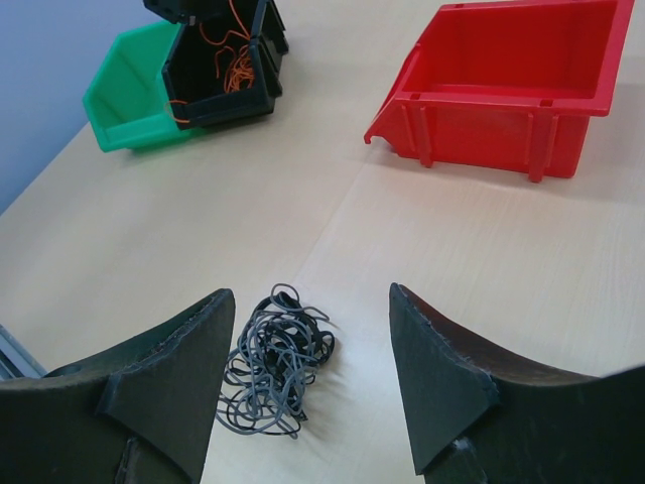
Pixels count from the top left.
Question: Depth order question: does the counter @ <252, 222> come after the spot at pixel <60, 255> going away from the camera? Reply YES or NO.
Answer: NO

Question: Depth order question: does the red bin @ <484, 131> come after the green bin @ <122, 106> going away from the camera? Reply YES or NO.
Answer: NO

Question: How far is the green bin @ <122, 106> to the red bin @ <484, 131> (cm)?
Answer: 46.5 centimetres

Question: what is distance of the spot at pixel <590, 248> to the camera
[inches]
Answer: 10.7 inches

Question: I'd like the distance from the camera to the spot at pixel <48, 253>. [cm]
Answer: 48.5 centimetres

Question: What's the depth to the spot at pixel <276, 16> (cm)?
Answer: 49.5 centimetres

